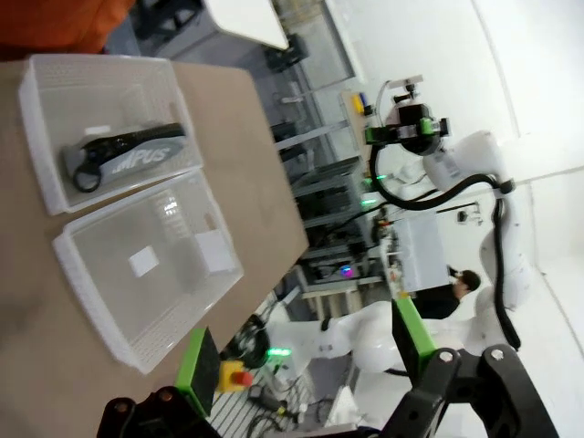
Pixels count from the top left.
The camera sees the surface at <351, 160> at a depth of 3.1 meters.
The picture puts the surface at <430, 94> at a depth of 3.5 meters.
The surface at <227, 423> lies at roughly 0.7 meters from the camera.
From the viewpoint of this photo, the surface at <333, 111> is 3.9 meters away.
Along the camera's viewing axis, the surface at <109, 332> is 0.4 meters out.
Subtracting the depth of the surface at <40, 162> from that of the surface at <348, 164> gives 2.5 meters.
